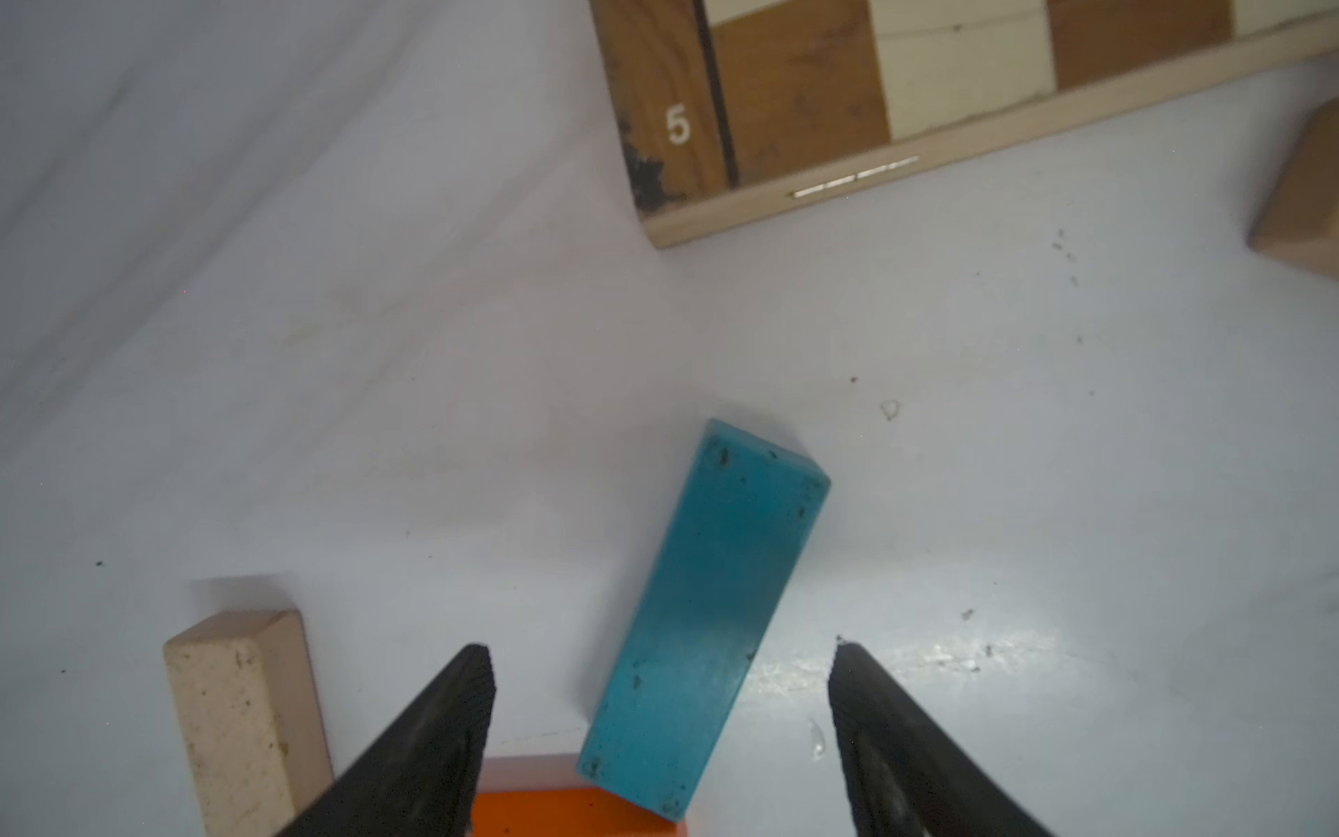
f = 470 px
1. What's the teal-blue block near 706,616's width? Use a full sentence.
For the teal-blue block near 706,616, the width is 2.9 cm.
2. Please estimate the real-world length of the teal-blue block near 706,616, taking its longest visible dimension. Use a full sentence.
Lengthwise, the teal-blue block near 706,616 comes in at around 9.1 cm.
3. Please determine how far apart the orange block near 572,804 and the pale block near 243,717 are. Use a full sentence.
The distance separating the orange block near 572,804 and the pale block near 243,717 is roughly 9.2 cm.
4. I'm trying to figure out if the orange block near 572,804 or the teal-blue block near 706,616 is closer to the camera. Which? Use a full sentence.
Looking at the orange block near 572,804 and the teal-blue block near 706,616, what sits nearer the lens is the teal-blue block.
